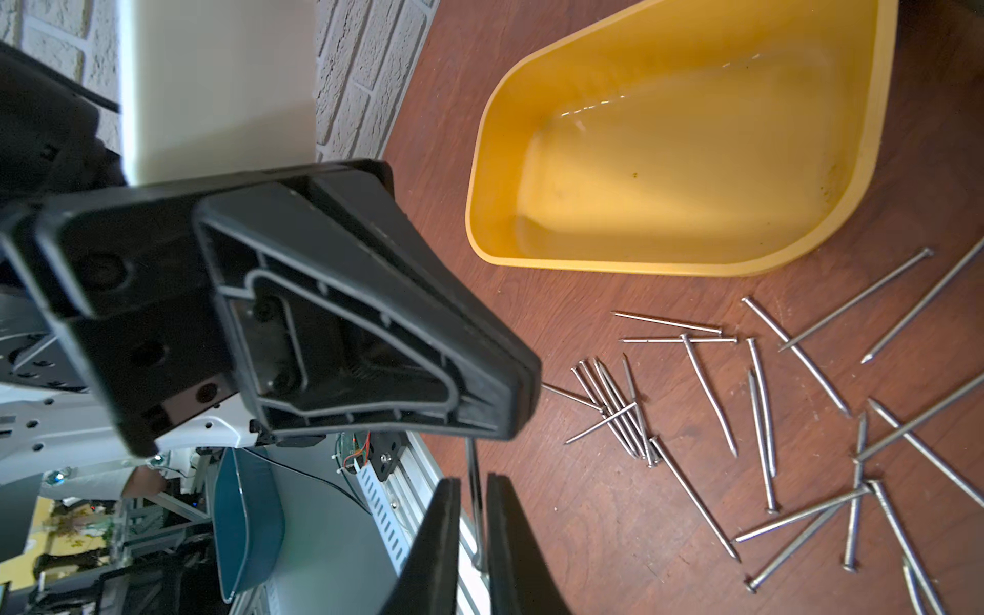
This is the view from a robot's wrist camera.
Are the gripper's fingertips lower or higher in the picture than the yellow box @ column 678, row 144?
Lower.
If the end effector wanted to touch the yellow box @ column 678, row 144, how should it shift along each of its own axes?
14.4 centimeters right / 7.2 centimeters up / 20.7 centimeters forward.
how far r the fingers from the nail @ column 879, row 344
Approx. 21.9 centimeters.
